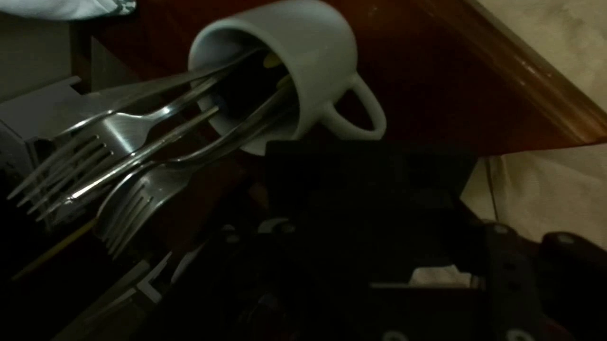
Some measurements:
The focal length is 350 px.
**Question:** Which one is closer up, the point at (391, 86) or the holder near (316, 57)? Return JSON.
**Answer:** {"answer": "holder near (316, 57)"}

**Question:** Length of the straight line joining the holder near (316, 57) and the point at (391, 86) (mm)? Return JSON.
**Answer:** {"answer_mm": 85}

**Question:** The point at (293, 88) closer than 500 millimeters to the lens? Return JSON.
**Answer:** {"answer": true}

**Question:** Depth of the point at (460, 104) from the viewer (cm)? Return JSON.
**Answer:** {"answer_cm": 24.4}

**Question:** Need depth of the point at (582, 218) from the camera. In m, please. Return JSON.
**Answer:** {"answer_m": 0.375}

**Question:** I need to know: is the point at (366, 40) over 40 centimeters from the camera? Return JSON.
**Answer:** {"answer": false}

